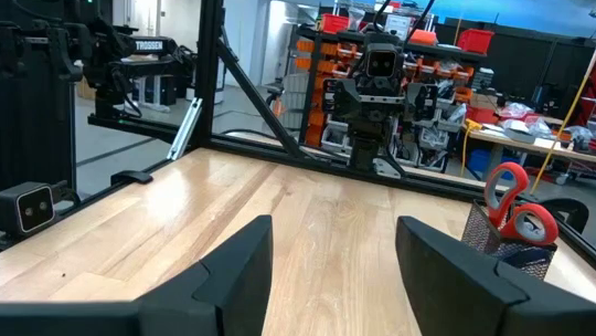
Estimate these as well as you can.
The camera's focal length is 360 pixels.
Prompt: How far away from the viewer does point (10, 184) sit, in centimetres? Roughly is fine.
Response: Approx. 200 centimetres.

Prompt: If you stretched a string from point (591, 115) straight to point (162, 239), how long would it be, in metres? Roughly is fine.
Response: Approx. 4.86 metres.

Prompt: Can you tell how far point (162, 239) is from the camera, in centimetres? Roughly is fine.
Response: Approx. 43 centimetres.

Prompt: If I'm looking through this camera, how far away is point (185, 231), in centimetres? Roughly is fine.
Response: Approx. 45 centimetres.

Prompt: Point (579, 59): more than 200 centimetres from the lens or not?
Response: Yes.

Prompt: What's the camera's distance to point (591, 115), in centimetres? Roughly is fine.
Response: Approx. 386 centimetres.

